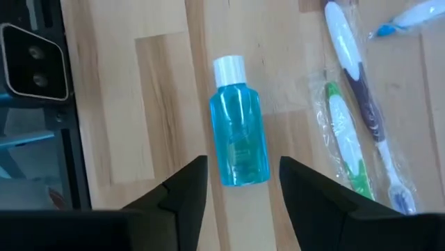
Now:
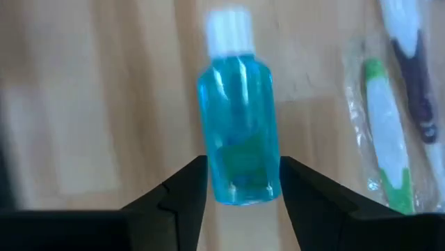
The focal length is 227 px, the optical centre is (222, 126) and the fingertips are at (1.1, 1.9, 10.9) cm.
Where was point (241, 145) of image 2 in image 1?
[238, 144]
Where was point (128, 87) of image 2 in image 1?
[161, 107]
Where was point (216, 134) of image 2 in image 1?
[221, 138]
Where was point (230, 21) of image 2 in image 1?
[229, 63]
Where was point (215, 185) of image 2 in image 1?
[222, 172]
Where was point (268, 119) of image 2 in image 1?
[257, 126]
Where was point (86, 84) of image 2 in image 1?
[133, 105]
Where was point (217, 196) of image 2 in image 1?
[222, 181]
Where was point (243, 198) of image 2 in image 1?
[242, 181]
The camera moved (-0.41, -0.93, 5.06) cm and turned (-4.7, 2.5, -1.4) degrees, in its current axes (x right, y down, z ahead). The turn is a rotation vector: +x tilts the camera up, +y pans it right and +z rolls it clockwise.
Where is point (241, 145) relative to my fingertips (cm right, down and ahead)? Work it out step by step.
Same point in image 1: (238, 144)
Lens distortion: small
Without the rotation = (238, 144) rotated by (4.7, -2.5, 1.4) degrees = (228, 126)
Parallax in y = 126 - 145 = -19 px
Pixels from centre = 126 - 126 = 0 px
Depth = (focal length × move down - pixels from centre × move ahead) / parallax = (227 × (-0.93) - 0 × 5.06) / (-19) = (-211.11 - 0) / (-19) = -211.11 / (-19) = 11.1 cm
Right of the camera = (x - centre x) × depth / focal length = (241 - 222) × 11.1 / 227 = 0.9 cm
Down from the camera = (y - centre y) × depth / focal length = (145 - 126) × 11.1 / 227 = 0.9 cm
From the fingertips = (right, down, depth) - fingertips = (0.9, 0.9, 11.1) - (1.1, 1.9, 10.9) = (-0.2, -1.0, 0.2) cm
Would the fingertips close on that exact spot? maybe
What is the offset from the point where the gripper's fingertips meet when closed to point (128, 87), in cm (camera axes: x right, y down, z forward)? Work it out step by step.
Same point in image 1: (161, 107)
Lens distortion: small
Without the rotation = (161, 107) rotated by (4.7, -2.5, 1.4) degrees = (150, 86)
Parallax in x = 150 - 128 = 22 px
Pixels from centre = 150 - 222 = -72 px
Depth = (focal length × move right - pixels from centre × move ahead) / parallax = (227 × (-0.41) - (-72) × 5.06) / 22 = (-93.07 - (-364.32)) / 22 = 271.25 / 22 = 12.3 cm
Right of the camera = (x - centre x) × depth / focal length = (128 - 222) × 12.3 / 227 = -5.1 cm
Down from the camera = (y - centre y) × depth / focal length = (87 - 126) × 12.3 / 227 = -2.1 cm
From the fingertips = (right, down, depth) - fingertips = (-5.1, -2.1, 12.3) - (1.1, 1.9, 10.9) = (-6.2, -4.0, 1.4) cm
Would the fingertips close on that exact spot? no
